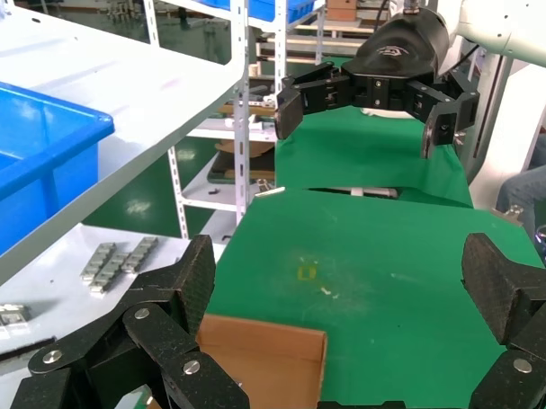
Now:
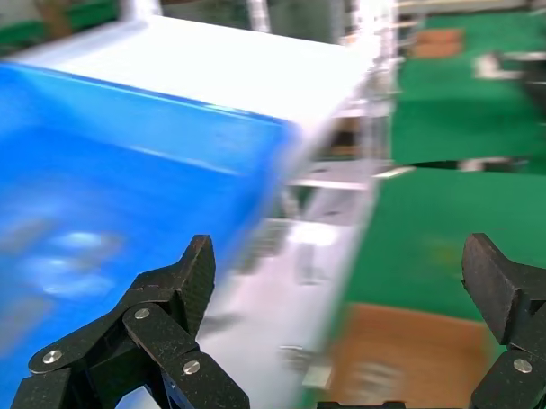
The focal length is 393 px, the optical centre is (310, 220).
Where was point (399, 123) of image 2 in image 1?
[286, 150]
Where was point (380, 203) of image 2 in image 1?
[252, 220]
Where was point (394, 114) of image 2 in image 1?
[281, 141]
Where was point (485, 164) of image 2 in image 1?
[363, 193]
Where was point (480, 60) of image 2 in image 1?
hidden
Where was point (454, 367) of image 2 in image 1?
[298, 376]
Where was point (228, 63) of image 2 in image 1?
[90, 64]
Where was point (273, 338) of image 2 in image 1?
hidden
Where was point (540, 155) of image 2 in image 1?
[412, 188]
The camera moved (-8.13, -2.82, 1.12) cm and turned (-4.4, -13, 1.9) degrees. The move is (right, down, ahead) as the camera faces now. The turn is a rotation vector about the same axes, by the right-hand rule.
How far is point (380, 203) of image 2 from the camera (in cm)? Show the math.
Same point in image 1: (252, 220)
Lens distortion: small
Corrected for the turn = (252, 220) rotated by (4.4, 13, -1.9) degrees = (341, 190)
Parallax in x = 341 - 380 = -39 px
Pixels from centre = 341 - 310 = 31 px
Depth = (focal length × move right - pixels from centre × move ahead) / parallax = (393 × (-8.13) - 31 × 1.12) / (-39) = (-3195.09 - 34.72) / (-39) = -3229.81 / (-39) = 82.8 cm
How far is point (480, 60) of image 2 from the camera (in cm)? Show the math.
Same point in image 1: hidden, so can't triangulate
Depth by eye ≈ 144.4 cm
